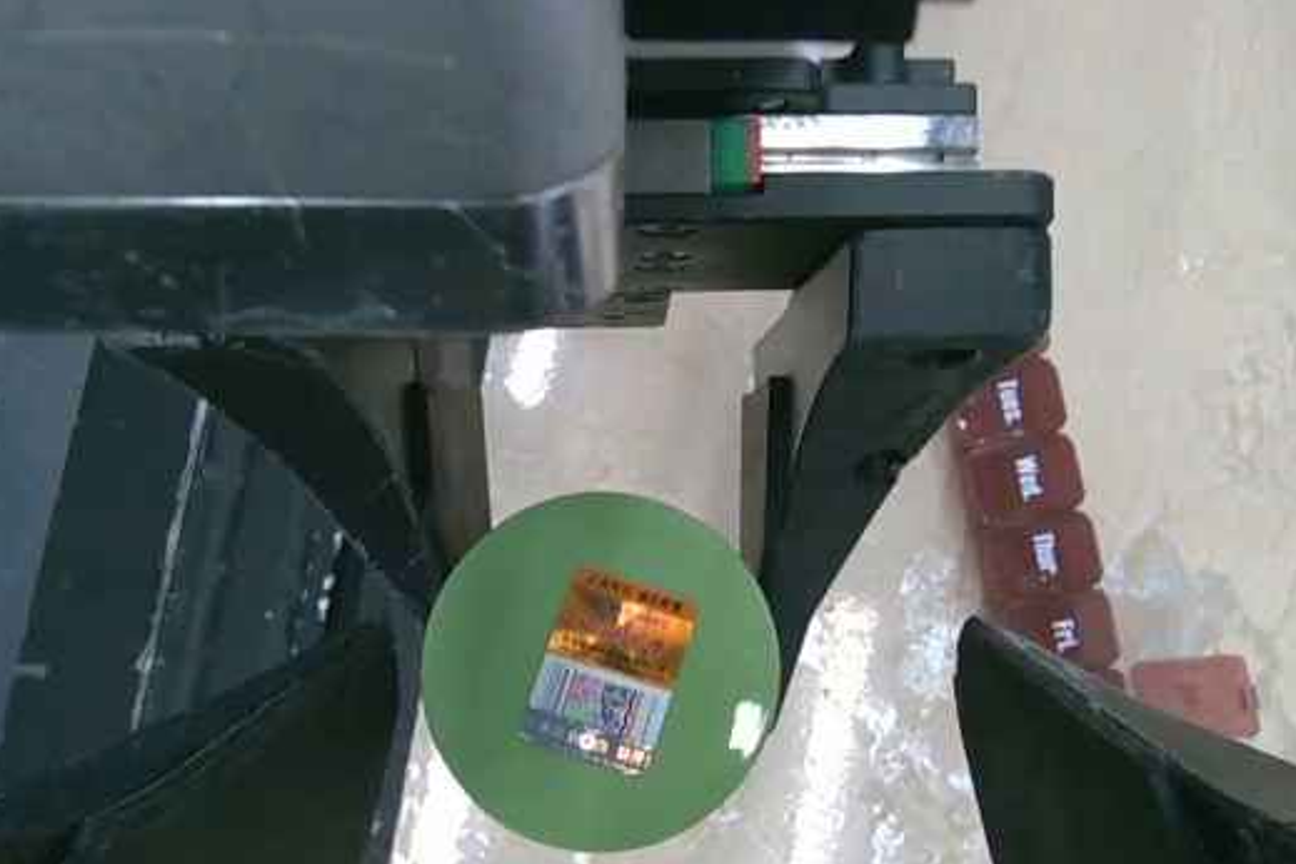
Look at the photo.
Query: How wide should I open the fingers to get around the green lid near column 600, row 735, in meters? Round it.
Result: 0.05 m
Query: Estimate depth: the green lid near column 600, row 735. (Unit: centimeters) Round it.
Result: 14 cm
